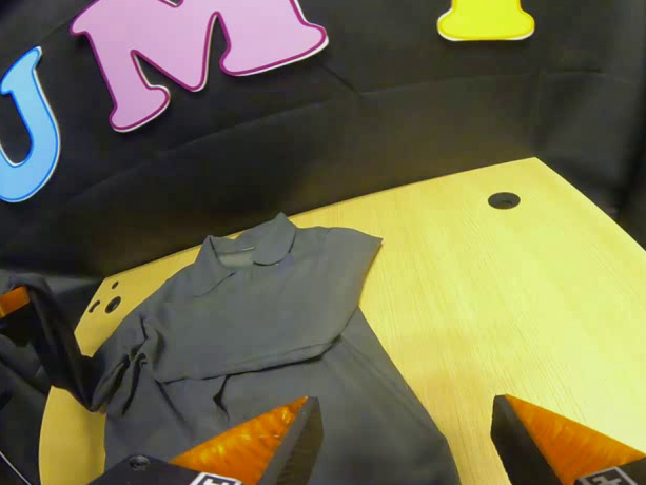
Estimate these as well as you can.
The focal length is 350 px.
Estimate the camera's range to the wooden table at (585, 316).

273 millimetres

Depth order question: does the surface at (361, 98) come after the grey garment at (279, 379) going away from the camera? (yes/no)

Yes

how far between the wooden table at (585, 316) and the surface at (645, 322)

76 millimetres

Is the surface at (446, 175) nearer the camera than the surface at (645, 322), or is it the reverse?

The surface at (645, 322)

